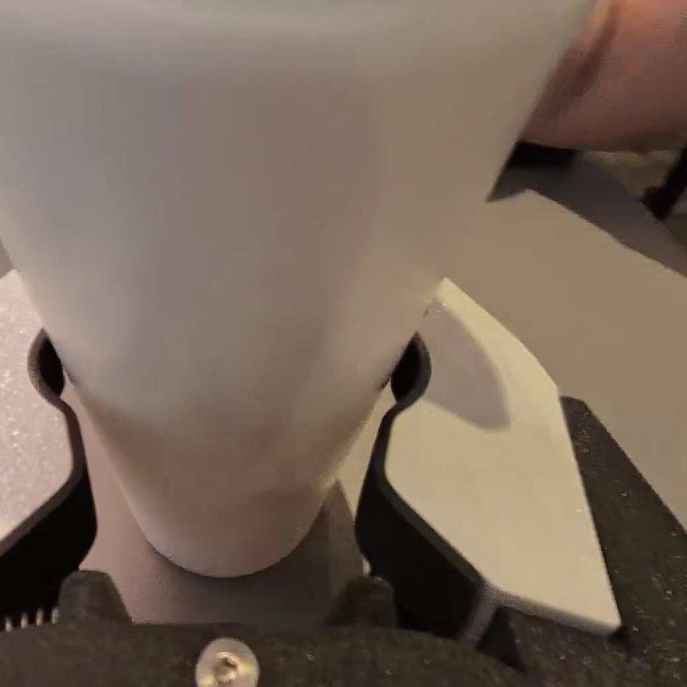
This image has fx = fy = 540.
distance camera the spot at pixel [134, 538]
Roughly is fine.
about 7 inches
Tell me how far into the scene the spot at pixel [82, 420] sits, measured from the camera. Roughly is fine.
about 8 inches
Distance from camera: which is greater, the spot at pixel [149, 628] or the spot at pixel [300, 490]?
the spot at pixel [300, 490]
